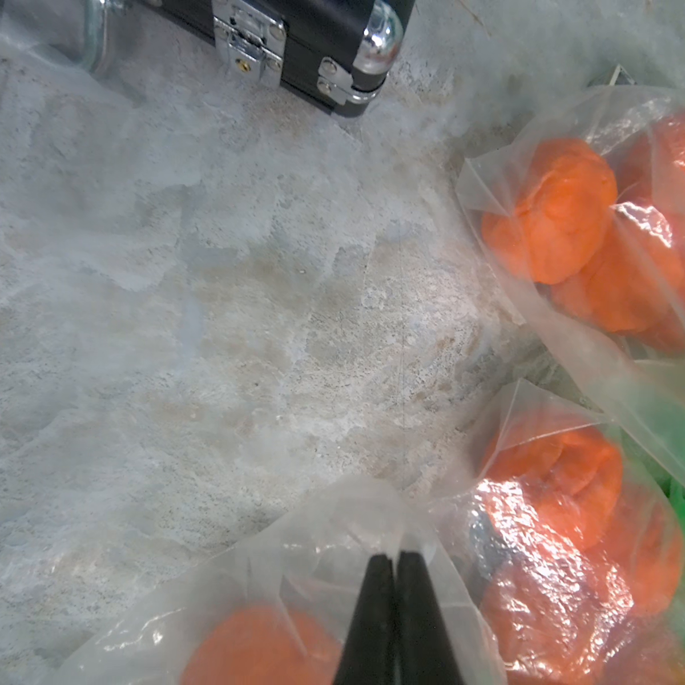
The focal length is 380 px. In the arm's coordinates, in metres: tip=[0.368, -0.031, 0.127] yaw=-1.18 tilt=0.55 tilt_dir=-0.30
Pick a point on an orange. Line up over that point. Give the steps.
Orange: pixel (546, 241)
Going straight down, the gripper lands at: (313, 439)
Error right in the image ≈ 0.104 m
Error up in the image ≈ 0.095 m
Image right, in the arm's axes = (cos(yaw), sin(yaw)) = (cos(-1.18), sin(-1.18)) = (0.381, -0.925)
Image up, in the arm's axes = (-sin(yaw), cos(yaw)) = (0.925, 0.381)
Move = error right · image right + error up · image up = 0.104 · (0.381, -0.925) + 0.095 · (0.925, 0.381) = (0.127, -0.060) m
New position = tip + move = (0.368, -0.031) + (0.127, -0.060) = (0.495, -0.091) m
Length of the move = √(0.127² + (-0.060)²) = 0.140 m
Lined up before the move (within 0.02 m)? 0.140 ≥ 0.02, so no
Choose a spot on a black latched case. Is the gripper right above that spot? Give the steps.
Black latched case: pixel (317, 46)
Going straight down, the gripper lands at: (313, 439)
Error right in the image ≈ -0.005 m
Error up in the image ≈ 0.156 m
Image right, in the arm's axes = (cos(yaw), sin(yaw)) = (cos(-1.18), sin(-1.18)) = (0.381, -0.925)
Image up, in the arm's axes = (-sin(yaw), cos(yaw)) = (0.925, 0.381)
Move = error right · image right + error up · image up = -0.005 · (0.381, -0.925) + 0.156 · (0.925, 0.381) = (0.142, 0.064) m
New position = tip + move = (0.368, -0.031) + (0.142, 0.064) = (0.510, 0.033) m
Length of the move = √(0.142² + 0.064²) = 0.156 m
Lined up (within 0.02 m)? 0.156 ≥ 0.02, so no
